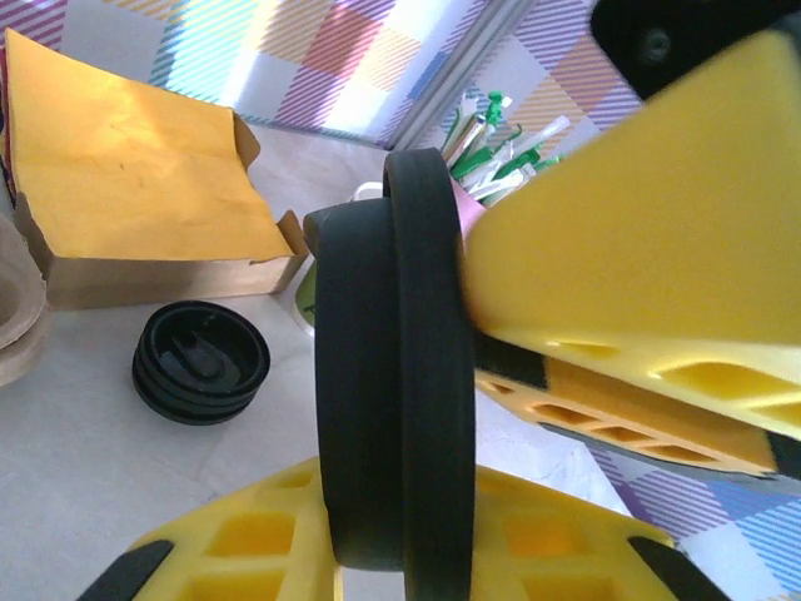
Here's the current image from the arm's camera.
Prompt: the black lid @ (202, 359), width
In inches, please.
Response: 3.3

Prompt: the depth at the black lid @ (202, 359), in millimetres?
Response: 357

